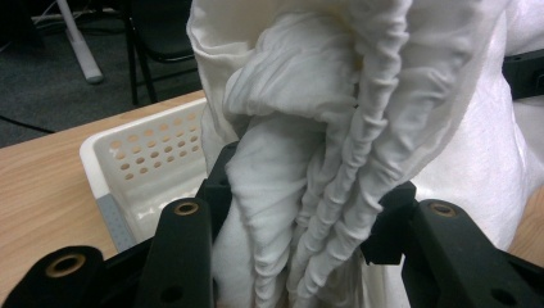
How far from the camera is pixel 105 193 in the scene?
20.4 centimetres

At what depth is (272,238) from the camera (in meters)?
0.076

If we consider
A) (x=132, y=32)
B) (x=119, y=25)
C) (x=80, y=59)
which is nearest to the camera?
(x=132, y=32)

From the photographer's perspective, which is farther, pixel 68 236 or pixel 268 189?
pixel 68 236

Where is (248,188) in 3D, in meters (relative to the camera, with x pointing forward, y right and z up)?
(0.075, -0.006, -0.009)

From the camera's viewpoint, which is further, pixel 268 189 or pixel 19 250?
pixel 19 250

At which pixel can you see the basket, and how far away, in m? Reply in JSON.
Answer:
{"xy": [137, 159], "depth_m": 0.278}

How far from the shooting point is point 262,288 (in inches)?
3.15

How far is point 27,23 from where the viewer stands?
4.049 feet

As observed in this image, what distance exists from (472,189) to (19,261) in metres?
0.334

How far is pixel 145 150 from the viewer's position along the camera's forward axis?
0.276 metres

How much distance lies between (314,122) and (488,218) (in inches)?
3.43

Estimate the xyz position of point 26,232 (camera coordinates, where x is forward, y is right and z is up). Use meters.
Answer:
(0.256, -0.228, -0.073)

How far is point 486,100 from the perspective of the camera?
128mm

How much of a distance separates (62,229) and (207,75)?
0.836ft

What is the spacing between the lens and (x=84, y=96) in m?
1.228

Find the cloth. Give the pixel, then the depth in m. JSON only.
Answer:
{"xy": [321, 193], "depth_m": 0.073}

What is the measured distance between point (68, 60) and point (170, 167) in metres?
1.477

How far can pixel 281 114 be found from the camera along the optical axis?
76 mm
